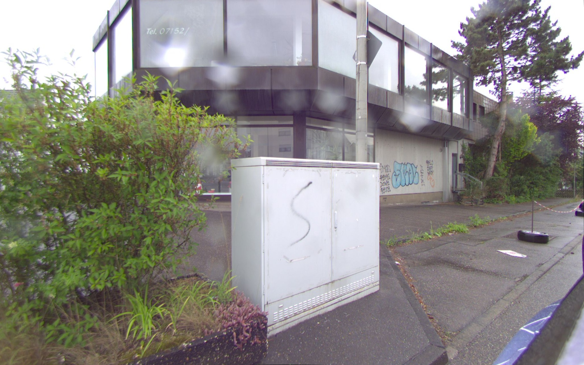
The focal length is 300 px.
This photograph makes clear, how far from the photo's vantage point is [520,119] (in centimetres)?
1930

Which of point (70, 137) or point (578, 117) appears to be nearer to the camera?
point (70, 137)

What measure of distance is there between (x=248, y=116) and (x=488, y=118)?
1579 centimetres

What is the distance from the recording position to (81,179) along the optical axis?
5.74 feet

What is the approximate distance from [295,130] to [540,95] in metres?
28.3

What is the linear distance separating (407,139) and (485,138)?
8.56 meters

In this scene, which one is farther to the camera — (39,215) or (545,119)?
(545,119)

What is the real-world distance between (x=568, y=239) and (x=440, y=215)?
362 centimetres

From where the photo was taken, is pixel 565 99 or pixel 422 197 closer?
pixel 422 197

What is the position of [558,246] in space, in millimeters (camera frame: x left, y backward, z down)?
(-6090, -6802, 1454)

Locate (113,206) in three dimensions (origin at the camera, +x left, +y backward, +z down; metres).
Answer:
(1.20, -2.08, 0.18)

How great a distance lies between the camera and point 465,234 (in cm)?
814

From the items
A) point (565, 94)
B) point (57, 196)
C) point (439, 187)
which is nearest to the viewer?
point (57, 196)

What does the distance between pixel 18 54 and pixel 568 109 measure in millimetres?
32330

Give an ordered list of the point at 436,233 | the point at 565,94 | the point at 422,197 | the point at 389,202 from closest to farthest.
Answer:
the point at 436,233, the point at 389,202, the point at 422,197, the point at 565,94

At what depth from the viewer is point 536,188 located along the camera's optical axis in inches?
922

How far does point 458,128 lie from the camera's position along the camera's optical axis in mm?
16271

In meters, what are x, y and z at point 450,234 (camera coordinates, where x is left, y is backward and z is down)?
(-4.31, -8.03, 1.42)

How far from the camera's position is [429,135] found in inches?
658

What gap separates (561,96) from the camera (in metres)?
23.6

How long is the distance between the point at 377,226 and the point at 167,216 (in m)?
5.65

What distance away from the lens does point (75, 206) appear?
2032 millimetres

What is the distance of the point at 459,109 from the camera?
58.5 ft
